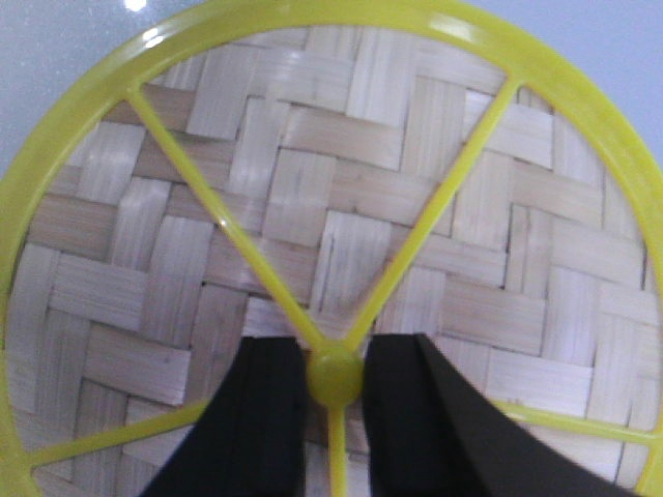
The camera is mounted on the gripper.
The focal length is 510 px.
How much distance separates the camera from pixel (124, 401), in m? Answer in JSON.
Answer: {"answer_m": 0.139}
What's the camera depth reading for pixel (124, 477), in m? Answer in JSON.
Answer: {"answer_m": 0.141}
Estimate the camera's range to pixel (536, 52). Use m. Answer in JSON.
Answer: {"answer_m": 0.154}
Which is nearest the camera out of pixel (19, 136) and pixel (595, 401)? Answer in JSON.
Answer: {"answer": "pixel (595, 401)"}
What distance is pixel (132, 339) from the camera at, in m? Answer in JSON.
Answer: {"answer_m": 0.139}
Estimate the real-world distance between pixel (124, 401) and pixel (536, 52). Use m. Answer in JSON.
Answer: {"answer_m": 0.155}
How far is pixel (419, 25) from where the picture was taken, in m? Answer in JSON.
Answer: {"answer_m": 0.152}
